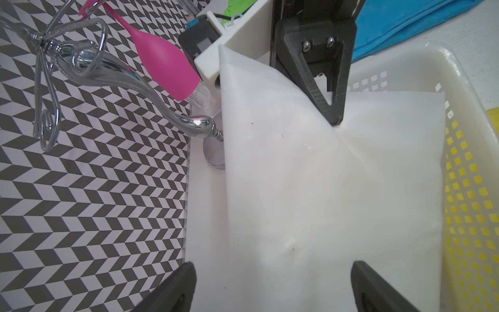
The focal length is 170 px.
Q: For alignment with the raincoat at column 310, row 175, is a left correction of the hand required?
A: no
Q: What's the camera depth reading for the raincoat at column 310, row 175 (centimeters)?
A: 12.6 cm
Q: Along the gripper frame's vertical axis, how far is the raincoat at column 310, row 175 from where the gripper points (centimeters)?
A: 2.3 cm up
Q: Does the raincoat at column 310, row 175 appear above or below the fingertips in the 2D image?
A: above
